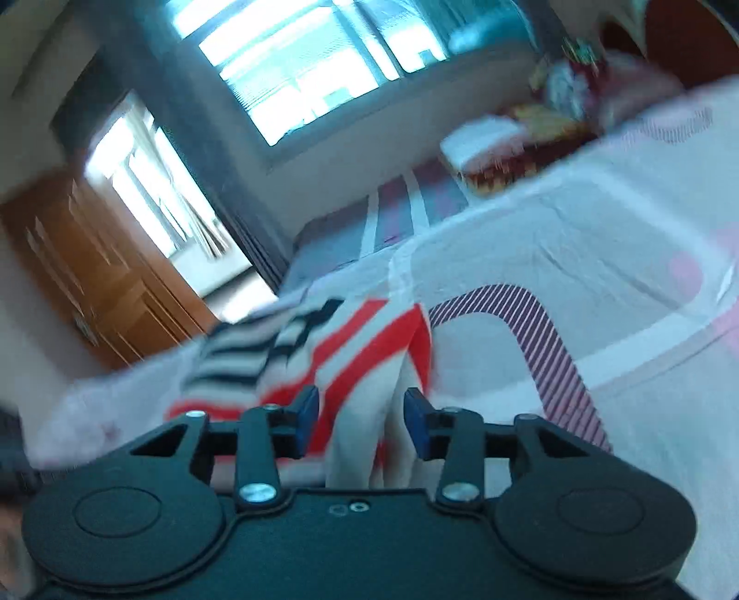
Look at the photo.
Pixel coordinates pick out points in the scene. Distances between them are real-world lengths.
Q: What's the distance between the point at (640, 346) and the point at (452, 173)? Roughly is fine. Don't use digits.
A: one hundred thirty-nine centimetres
Q: Checking: how far is the point at (452, 173) from my camera right now? Roughly is fine. Don't use digits.
A: one hundred thirty-five centimetres
Q: In three-dimensional space, how far apart are the point at (270, 225) and the point at (344, 146)? Roughly is fine. Don't use digits.
A: sixty centimetres
Q: Distance, the point at (523, 159) to the point at (292, 37)? Roughly is fine. Don't use digits.
A: one hundred forty-three centimetres
Q: The point at (640, 346) — depth? Roughly is fine. Don't use digits.
A: fourteen centimetres
